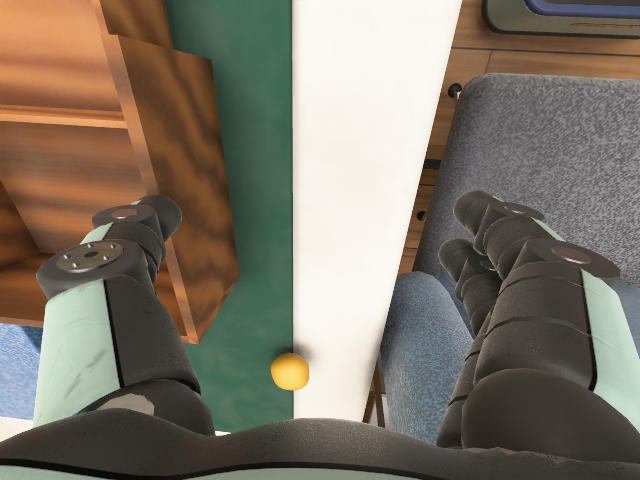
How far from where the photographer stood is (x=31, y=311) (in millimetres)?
223

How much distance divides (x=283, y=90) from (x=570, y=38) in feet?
3.407

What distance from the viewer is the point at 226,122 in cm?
21.5

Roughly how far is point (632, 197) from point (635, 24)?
0.492 metres

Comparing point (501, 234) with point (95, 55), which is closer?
point (501, 234)

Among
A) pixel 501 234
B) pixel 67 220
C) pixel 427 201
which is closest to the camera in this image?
pixel 501 234

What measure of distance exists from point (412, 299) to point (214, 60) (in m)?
0.337

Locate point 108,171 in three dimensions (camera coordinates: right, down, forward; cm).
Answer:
(-19.8, -6.4, 24.5)

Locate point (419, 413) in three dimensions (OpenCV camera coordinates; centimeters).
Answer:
(9.4, 16.4, 24.7)

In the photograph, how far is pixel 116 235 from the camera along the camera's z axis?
9.9 cm

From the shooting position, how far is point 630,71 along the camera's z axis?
0.775 metres

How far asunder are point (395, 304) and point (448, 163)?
25.2cm

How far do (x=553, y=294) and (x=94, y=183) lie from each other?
339mm

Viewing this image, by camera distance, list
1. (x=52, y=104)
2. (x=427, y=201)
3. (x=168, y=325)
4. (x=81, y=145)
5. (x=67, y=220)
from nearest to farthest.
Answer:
(x=168, y=325) < (x=52, y=104) < (x=81, y=145) < (x=67, y=220) < (x=427, y=201)

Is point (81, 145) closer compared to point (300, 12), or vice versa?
point (300, 12)

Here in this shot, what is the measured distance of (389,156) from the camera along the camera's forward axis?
0.736 feet

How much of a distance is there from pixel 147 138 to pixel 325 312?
0.250 meters

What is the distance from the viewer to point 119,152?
23.5 cm

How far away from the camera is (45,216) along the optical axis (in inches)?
10.84

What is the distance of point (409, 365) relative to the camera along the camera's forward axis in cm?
28.8

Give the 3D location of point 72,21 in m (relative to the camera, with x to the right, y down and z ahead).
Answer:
(-0.173, -0.153, 0.182)

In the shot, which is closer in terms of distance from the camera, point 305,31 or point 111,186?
point 305,31

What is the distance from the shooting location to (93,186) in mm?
253
